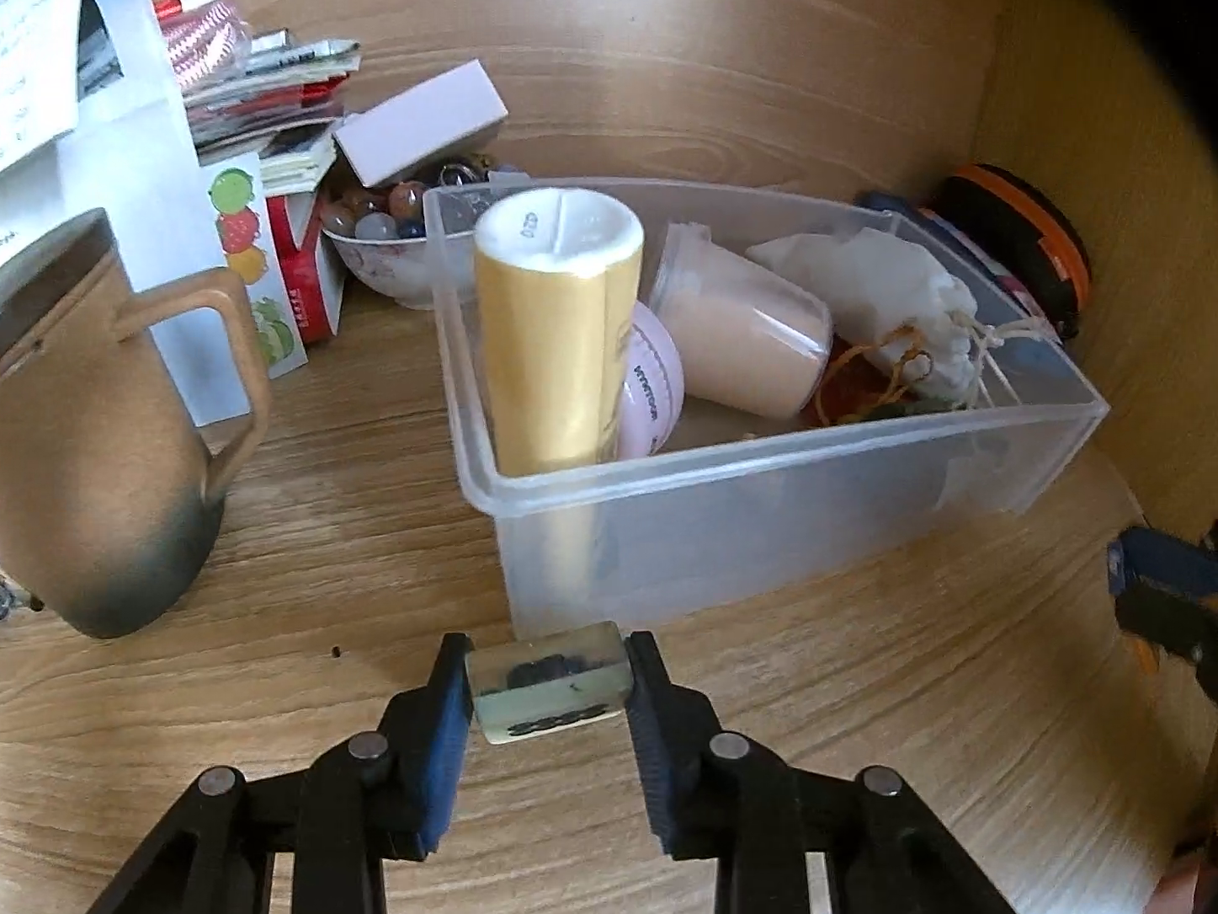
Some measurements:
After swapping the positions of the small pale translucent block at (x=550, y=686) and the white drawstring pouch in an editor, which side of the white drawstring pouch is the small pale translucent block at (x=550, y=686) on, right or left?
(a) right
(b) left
(a) right

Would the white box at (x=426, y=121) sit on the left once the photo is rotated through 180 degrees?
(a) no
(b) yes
(a) no

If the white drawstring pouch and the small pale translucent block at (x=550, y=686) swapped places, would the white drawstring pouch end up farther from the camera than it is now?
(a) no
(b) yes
(a) no

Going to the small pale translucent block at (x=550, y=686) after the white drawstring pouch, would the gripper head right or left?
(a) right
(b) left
(b) left

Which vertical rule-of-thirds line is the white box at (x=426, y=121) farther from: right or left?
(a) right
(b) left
(a) right

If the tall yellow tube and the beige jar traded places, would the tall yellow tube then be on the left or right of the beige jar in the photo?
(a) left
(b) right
(b) right

